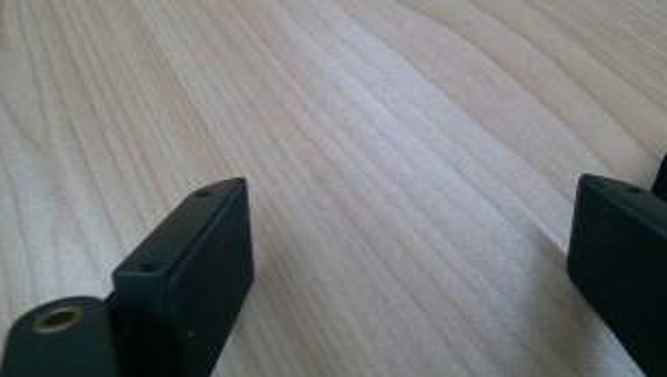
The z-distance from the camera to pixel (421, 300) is 10.1 cm.
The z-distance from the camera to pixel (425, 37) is 13.7 cm.
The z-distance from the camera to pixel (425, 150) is 11.9 cm.
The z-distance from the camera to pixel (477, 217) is 10.9 cm.
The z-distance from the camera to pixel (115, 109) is 13.1 cm.
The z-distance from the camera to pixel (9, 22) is 14.9 cm.
